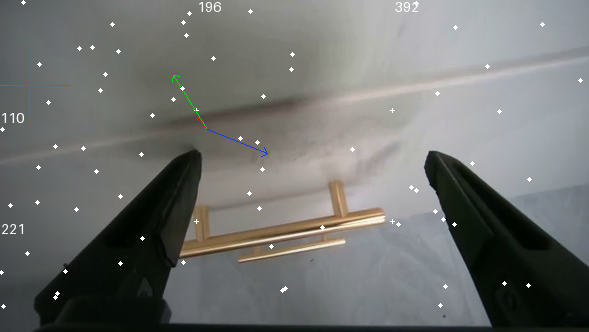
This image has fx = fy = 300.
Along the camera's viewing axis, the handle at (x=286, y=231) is two hundred twenty-six millimetres out.
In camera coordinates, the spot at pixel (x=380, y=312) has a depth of six hundred six millimetres.
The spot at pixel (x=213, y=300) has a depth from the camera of six hundred forty-one millimetres.
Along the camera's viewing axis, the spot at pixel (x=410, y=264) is six hundred twenty-seven millimetres out.
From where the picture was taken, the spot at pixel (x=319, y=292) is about six hundred twenty-seven millimetres away.
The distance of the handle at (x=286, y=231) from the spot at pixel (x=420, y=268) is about five hundred ten millimetres.
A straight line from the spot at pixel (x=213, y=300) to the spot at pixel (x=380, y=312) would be three hundred fifty-two millimetres long.
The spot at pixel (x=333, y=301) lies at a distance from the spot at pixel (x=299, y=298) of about seventy-one millimetres.
